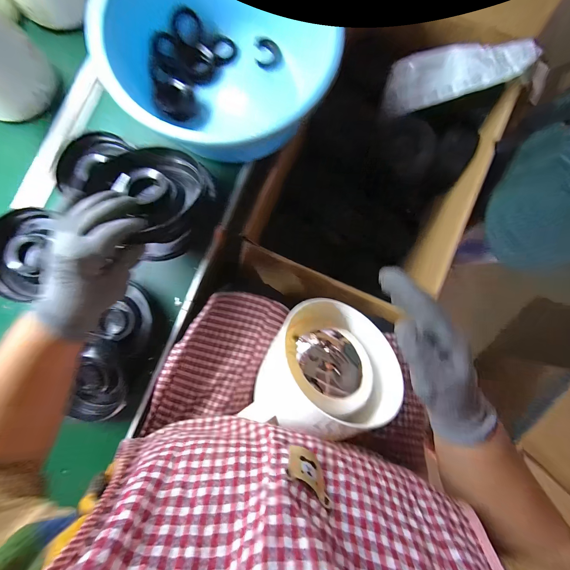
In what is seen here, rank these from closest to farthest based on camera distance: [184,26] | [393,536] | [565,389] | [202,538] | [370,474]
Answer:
[202,538], [393,536], [370,474], [184,26], [565,389]

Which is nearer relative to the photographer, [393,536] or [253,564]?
[253,564]

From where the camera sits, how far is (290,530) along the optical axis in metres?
0.157

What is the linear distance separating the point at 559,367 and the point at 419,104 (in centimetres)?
109.2

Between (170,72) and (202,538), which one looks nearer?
(202,538)

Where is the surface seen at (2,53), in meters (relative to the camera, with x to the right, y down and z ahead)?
(-0.484, -0.397, 0.433)

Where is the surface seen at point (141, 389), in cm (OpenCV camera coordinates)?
(-26.1, 19.0, 45.8)

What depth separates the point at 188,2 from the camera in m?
0.481

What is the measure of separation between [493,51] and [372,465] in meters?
0.874

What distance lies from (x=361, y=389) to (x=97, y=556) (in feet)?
0.890

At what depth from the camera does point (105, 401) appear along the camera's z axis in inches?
17.01

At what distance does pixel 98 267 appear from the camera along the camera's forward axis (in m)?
0.263

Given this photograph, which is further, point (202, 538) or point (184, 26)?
point (184, 26)

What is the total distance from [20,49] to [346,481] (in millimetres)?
824

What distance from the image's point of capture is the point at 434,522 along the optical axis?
0.208 metres

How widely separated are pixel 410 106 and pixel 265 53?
363mm

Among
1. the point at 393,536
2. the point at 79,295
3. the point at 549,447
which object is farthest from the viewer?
the point at 549,447

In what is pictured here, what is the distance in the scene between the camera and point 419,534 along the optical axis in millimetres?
195

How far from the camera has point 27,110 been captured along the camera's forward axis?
501 millimetres

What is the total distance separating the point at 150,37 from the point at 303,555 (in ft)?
2.336

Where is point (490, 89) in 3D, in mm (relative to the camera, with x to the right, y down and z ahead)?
(463, -441, 570)

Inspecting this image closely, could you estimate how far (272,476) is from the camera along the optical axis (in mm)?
190

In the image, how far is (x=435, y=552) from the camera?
188 millimetres
